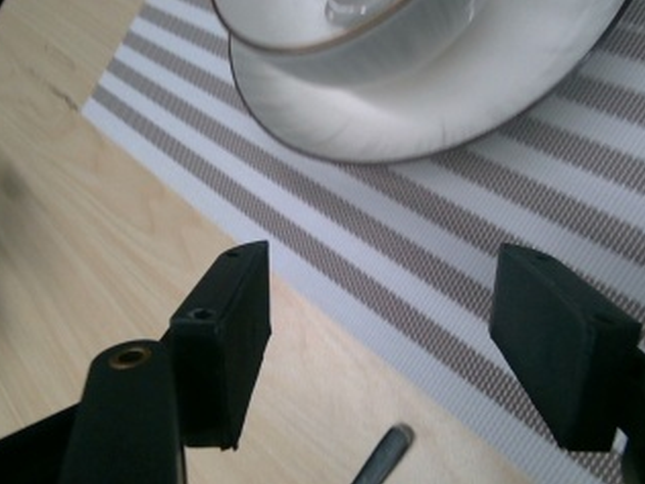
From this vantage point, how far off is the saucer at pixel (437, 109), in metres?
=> 0.187 metres
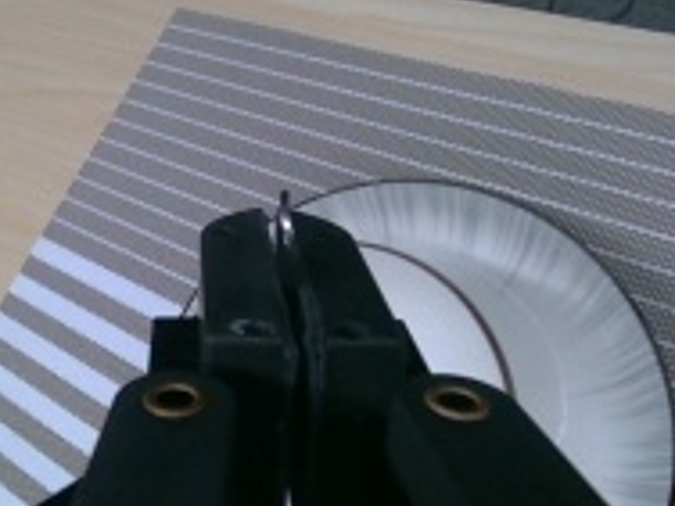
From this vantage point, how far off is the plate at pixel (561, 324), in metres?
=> 0.297 metres
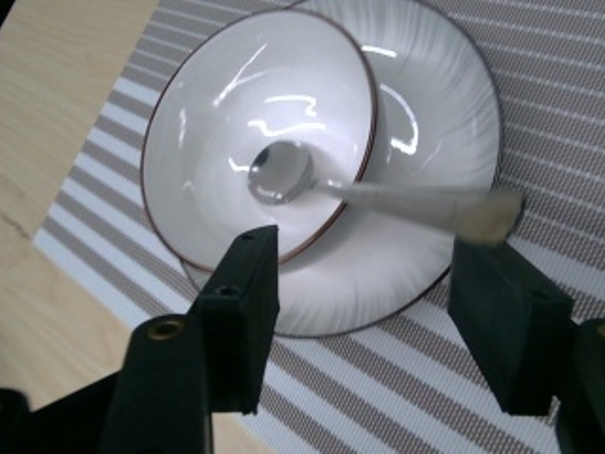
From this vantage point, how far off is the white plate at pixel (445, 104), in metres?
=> 0.200 metres
